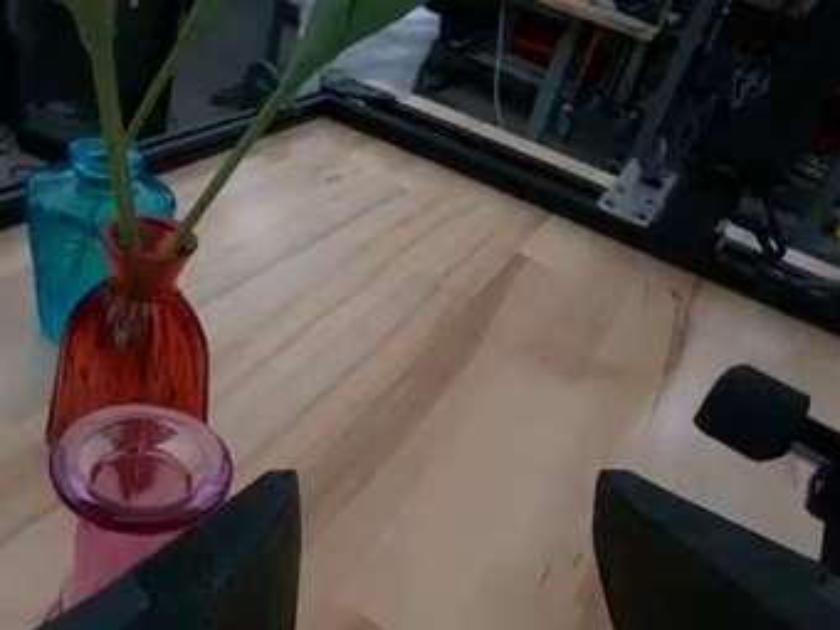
Question: Which direction and how far sideways to align the fingertips with the pink vase near (142,463)? Round it.
Answer: 0.06 meters left

Question: How far is it, along the gripper's heading, from the fingertips to the red vase near (132,354)? Round it.
Answer: 0.20 meters

Question: Is the red vase near (132,354) to the gripper's left or to its right?
Answer: left

Question: Along the approach direction, how far is the pink vase near (142,463) past the fingertips? Round it.
Answer: 0.05 meters

